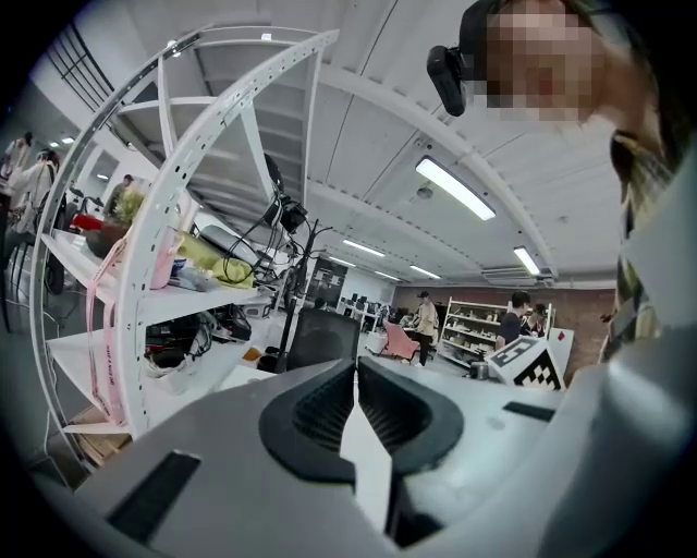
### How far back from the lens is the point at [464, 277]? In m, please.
4.56

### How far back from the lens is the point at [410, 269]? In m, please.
5.02

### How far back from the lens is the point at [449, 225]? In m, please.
2.78

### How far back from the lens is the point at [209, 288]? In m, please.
0.37

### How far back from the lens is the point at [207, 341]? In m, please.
0.58

